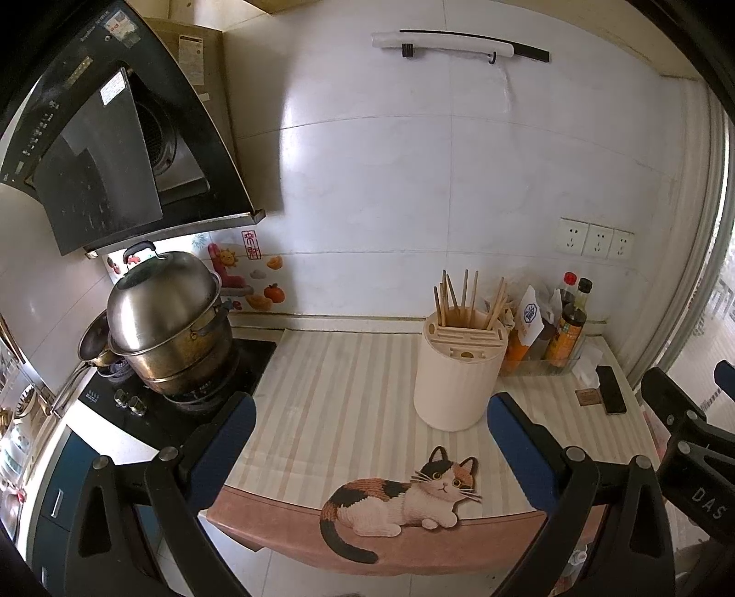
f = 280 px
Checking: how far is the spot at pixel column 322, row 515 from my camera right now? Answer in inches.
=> 14.9 inches
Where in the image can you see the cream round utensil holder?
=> column 457, row 374
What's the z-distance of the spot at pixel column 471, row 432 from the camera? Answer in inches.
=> 19.3 inches
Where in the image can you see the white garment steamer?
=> no white garment steamer in view
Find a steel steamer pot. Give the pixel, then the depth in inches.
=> column 169, row 322, 16.3 inches
